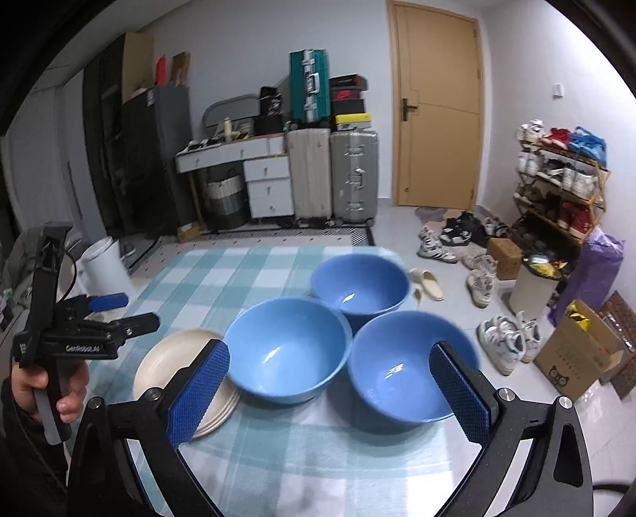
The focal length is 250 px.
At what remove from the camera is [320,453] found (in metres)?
0.270

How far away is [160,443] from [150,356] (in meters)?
0.396

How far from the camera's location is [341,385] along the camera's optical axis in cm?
36.4

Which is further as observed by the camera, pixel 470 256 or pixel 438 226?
pixel 438 226

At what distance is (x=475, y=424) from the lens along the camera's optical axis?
64mm

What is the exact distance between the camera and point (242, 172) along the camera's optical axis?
7.039ft

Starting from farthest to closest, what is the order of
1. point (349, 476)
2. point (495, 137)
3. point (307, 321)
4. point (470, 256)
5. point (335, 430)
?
point (495, 137), point (470, 256), point (307, 321), point (335, 430), point (349, 476)

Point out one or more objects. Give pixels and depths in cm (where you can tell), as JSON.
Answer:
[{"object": "shoe rack", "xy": [565, 183]}, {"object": "tiled floor", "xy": [398, 223], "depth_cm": 215.6}, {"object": "wooden door", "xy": [437, 107], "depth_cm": 191.2}, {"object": "checked tablecloth", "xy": [223, 278], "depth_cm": 63.5}, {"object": "white drawer desk", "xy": [254, 163], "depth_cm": 185.8}]

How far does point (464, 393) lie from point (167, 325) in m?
0.606

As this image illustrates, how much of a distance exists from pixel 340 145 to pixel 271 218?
37.07 inches

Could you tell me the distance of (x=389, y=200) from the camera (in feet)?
8.451

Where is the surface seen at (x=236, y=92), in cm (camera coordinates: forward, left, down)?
(186.6, 97.7, -188.8)

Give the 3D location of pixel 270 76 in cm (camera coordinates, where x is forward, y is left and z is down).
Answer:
(178.6, 59.7, -196.6)

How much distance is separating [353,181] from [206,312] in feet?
5.505

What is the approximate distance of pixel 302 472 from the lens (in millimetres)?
244

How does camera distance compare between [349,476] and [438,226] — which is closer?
[349,476]

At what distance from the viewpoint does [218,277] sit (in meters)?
0.640

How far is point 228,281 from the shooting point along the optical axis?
0.622 meters
